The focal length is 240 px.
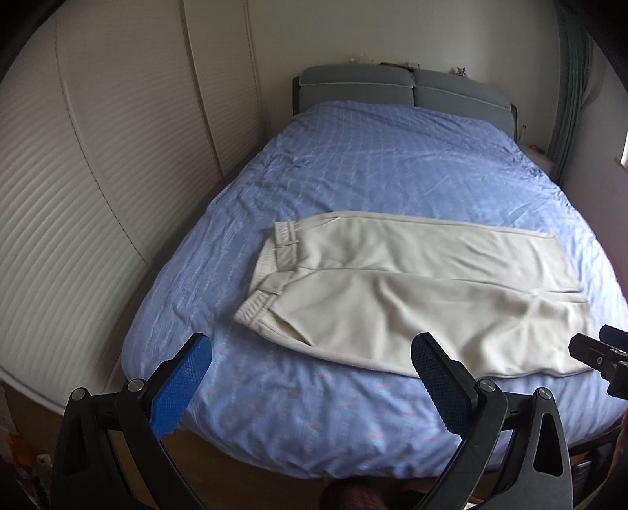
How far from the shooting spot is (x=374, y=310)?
16.71 inches

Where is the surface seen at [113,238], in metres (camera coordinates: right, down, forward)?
(-0.899, -0.127, 0.820)

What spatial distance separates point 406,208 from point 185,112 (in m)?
1.365

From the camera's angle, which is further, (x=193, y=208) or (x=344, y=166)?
(x=193, y=208)

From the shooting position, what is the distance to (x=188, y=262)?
573 millimetres

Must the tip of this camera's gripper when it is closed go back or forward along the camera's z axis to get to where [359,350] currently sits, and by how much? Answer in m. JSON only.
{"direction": "forward", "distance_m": 0.245}

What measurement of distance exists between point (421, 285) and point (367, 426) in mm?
279

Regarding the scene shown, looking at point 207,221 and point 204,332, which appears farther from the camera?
point 207,221

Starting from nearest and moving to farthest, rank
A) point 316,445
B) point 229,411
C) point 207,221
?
point 316,445
point 229,411
point 207,221

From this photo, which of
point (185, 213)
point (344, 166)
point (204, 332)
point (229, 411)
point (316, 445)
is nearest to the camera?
point (316, 445)

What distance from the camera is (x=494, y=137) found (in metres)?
1.050

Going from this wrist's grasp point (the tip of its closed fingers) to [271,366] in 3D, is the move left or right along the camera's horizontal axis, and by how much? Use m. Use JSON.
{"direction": "left", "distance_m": 0.068}

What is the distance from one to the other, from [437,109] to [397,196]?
1273 mm

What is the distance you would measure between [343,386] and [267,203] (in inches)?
22.23

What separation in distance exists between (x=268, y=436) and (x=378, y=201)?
0.635 meters

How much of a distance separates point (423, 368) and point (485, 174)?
1.053 meters

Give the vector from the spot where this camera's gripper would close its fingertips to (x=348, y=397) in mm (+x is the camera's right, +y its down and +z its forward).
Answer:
(58, 172, 206)

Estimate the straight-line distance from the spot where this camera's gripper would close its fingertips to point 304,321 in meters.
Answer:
0.293

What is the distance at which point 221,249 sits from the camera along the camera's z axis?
598 millimetres

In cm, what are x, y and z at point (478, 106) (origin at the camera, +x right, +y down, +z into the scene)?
(123.9, -118.1, 116.7)

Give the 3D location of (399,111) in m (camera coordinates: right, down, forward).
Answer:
(0.566, -0.991, 1.244)

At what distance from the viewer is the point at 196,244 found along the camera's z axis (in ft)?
2.047

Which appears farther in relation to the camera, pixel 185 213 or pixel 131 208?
pixel 185 213

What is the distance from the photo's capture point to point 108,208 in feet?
2.535

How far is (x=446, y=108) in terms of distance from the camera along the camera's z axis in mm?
1255

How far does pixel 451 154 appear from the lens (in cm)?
89.5

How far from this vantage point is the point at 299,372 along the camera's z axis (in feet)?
1.224
